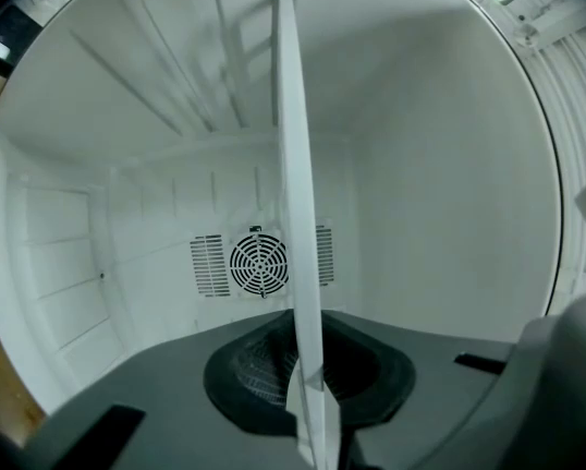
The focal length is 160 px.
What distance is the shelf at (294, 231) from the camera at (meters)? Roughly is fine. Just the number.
0.07
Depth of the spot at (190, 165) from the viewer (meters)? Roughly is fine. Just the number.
0.20
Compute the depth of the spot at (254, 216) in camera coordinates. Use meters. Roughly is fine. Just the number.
0.21
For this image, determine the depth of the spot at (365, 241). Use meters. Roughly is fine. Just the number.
0.21
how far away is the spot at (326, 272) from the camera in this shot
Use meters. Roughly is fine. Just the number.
0.22
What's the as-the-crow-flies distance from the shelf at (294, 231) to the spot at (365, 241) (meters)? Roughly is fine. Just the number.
0.17
